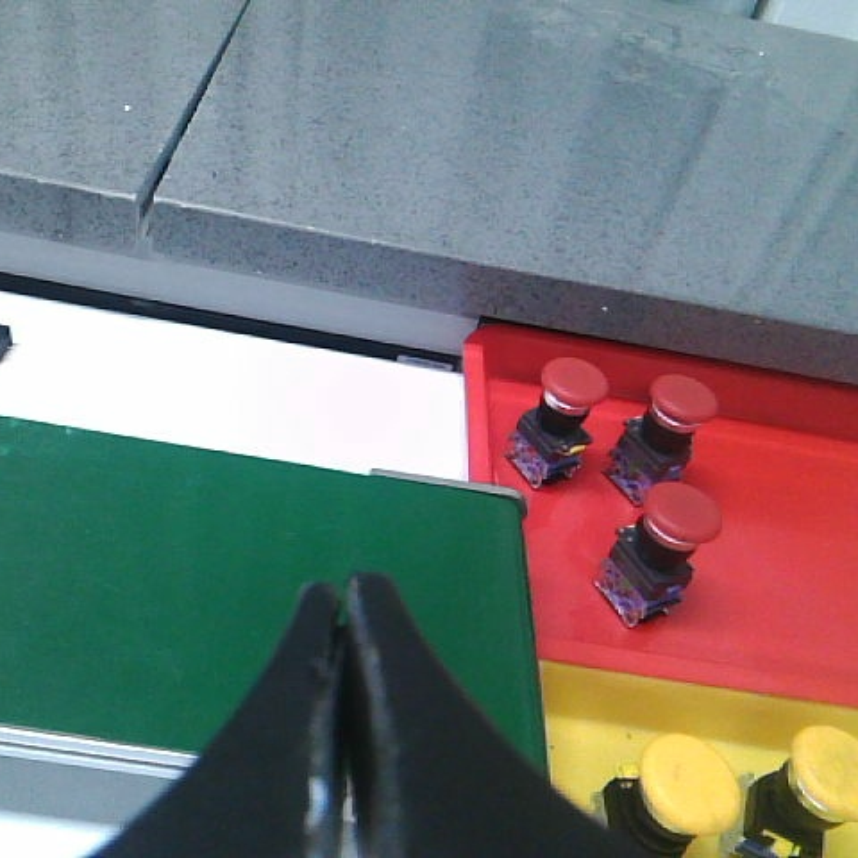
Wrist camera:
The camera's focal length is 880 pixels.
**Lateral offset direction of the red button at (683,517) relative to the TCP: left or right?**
right

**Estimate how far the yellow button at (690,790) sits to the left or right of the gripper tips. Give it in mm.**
right 126 mm

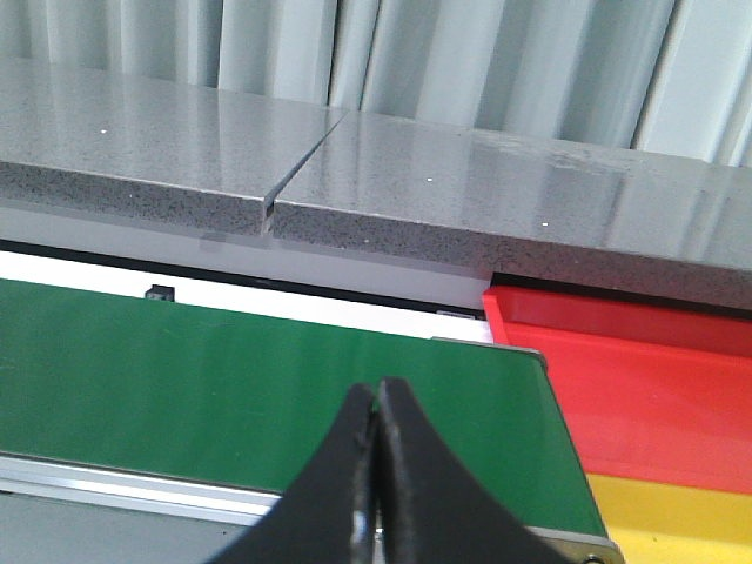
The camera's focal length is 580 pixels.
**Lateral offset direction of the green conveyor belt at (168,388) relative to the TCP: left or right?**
left

